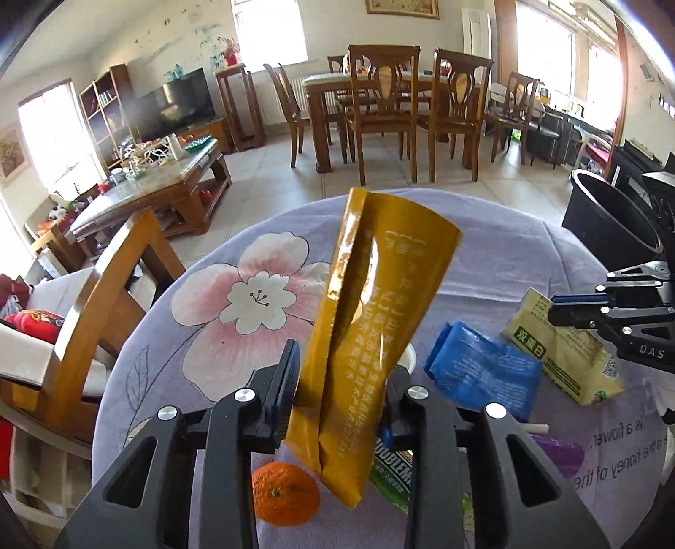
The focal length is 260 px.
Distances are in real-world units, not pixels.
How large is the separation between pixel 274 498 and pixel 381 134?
117.97 inches

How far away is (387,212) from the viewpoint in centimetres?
7.7

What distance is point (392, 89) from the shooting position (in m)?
1.254

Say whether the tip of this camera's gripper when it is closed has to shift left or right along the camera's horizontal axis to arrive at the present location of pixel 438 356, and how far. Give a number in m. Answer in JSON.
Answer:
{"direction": "right", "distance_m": 0.063}

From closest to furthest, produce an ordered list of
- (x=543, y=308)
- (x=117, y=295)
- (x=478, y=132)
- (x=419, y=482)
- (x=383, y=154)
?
(x=419, y=482) < (x=543, y=308) < (x=117, y=295) < (x=478, y=132) < (x=383, y=154)

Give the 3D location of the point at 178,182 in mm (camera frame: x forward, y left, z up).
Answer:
(1307, 933, 614)

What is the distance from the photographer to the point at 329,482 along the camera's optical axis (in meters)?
0.087

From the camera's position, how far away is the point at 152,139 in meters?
2.556

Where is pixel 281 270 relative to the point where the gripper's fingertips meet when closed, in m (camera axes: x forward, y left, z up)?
(0.094, 0.044, 0.046)

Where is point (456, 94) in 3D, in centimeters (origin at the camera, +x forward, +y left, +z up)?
(124.9, -83.0, 125.1)

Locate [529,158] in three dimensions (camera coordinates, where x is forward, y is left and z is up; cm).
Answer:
(204.5, -222.1, 139.0)

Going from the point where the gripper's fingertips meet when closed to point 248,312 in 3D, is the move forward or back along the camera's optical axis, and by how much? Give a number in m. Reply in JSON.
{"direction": "forward", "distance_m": 0.069}

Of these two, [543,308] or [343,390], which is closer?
[343,390]

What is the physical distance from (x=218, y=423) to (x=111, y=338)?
83.1 centimetres

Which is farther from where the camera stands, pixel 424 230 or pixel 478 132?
pixel 478 132

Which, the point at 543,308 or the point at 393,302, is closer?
the point at 393,302

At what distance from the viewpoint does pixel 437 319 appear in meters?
0.178

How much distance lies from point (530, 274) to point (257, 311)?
24.2cm

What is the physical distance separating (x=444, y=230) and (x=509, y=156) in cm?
308.0

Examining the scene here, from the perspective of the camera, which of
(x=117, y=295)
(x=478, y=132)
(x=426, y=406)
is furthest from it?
(x=478, y=132)

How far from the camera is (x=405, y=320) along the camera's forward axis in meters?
0.076

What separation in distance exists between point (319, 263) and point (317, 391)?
0.485 feet

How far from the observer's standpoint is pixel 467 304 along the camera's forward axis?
18.1 cm

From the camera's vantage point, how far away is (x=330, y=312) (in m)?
0.088

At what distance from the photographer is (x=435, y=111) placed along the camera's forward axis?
1337 mm

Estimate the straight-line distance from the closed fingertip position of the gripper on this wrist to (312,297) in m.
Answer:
0.077

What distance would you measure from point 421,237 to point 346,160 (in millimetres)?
2200
